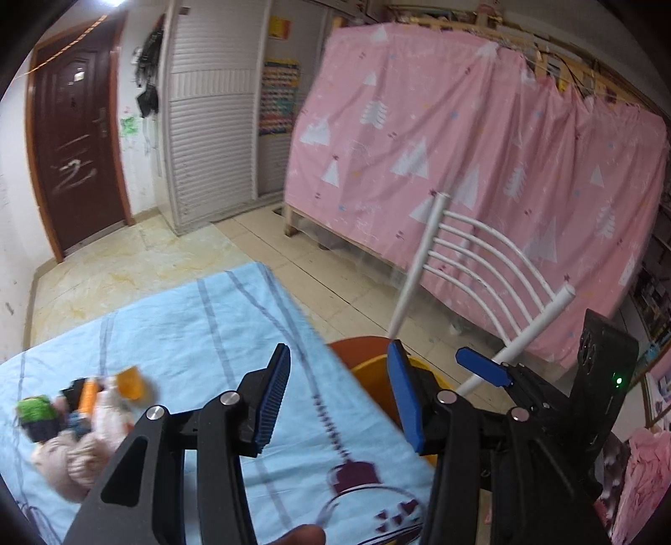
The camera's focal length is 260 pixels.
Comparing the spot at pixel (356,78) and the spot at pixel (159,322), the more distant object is the spot at pixel (356,78).
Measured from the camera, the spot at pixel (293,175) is 153.6 centimetres away.
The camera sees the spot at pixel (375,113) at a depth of 111.8 centimetres.
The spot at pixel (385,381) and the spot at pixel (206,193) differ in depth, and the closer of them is the spot at pixel (385,381).
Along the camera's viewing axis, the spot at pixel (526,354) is 107.1 centimetres out.
